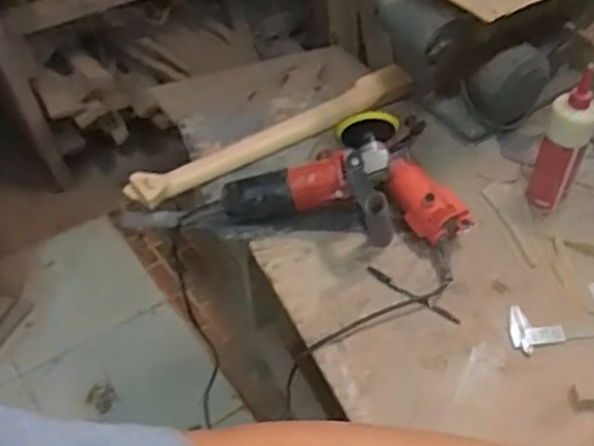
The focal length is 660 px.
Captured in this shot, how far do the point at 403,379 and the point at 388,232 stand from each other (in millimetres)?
232

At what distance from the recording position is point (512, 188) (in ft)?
3.457

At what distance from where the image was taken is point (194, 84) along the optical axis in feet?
5.961

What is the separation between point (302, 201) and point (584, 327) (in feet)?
1.411

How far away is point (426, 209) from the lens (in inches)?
37.15

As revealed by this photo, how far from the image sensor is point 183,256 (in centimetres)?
184.7

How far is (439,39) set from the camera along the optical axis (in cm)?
91.7

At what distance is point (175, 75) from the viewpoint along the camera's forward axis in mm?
1851

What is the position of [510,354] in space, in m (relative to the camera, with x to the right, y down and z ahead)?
(0.288, 0.176, 0.843)

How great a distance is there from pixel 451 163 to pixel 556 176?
18.0cm

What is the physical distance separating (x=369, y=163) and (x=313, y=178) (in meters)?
0.081

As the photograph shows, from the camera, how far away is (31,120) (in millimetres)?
1792

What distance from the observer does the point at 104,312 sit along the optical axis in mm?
1724

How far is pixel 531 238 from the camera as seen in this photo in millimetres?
985

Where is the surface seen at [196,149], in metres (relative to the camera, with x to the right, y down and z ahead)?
(-0.151, -0.107, 1.112)

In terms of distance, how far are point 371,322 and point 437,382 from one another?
0.391ft

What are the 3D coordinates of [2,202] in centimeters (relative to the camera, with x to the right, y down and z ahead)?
(-78.8, -3.8, 196.4)
